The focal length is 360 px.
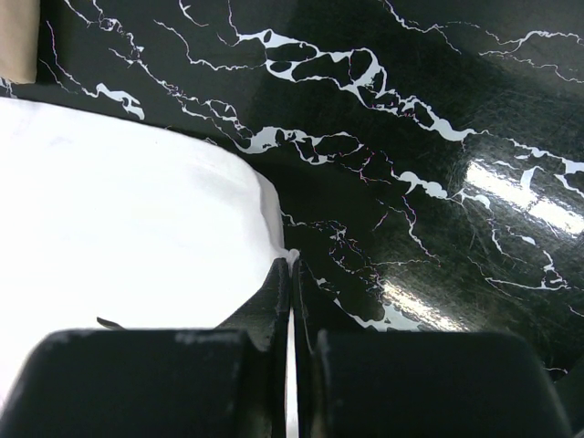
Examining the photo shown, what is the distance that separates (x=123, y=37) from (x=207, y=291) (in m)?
0.203

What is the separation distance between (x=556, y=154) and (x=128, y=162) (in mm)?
290

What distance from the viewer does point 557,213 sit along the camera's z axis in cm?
18.8

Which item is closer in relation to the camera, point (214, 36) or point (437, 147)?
point (437, 147)

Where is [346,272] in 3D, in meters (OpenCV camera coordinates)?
(0.034, 0.034, 0.244)

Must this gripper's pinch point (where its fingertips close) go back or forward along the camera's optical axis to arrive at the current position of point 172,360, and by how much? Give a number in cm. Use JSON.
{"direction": "back", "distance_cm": 11.6}

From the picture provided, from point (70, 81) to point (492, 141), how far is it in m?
0.320

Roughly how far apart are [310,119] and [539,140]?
0.126 metres

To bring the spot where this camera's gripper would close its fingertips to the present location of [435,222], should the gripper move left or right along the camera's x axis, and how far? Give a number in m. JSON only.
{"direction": "right", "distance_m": 0.085}

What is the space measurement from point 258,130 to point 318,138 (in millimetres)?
43

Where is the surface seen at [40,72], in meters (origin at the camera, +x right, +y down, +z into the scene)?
(-0.220, -0.130, 0.305)

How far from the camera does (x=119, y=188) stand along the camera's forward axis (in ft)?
0.980

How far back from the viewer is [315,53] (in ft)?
0.702

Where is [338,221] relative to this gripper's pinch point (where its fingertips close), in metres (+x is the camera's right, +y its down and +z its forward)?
(0.030, -0.020, 0.087)

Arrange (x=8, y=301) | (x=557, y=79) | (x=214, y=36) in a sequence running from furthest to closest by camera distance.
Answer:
(x=8, y=301), (x=214, y=36), (x=557, y=79)

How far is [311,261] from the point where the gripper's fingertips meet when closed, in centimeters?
10.4

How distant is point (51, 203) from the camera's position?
337 mm

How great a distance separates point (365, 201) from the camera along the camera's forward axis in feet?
0.741

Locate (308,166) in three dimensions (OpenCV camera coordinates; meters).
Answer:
(0.009, -0.037, 0.234)

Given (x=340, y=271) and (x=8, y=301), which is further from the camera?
(x=8, y=301)

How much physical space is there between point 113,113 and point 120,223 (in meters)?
0.091

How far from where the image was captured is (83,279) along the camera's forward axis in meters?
0.349

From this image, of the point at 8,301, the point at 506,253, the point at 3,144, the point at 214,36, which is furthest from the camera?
the point at 8,301

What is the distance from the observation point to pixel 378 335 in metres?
0.035

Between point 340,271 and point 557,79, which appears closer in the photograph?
point 557,79

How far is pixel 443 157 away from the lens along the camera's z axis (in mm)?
202

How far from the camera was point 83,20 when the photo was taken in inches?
10.79
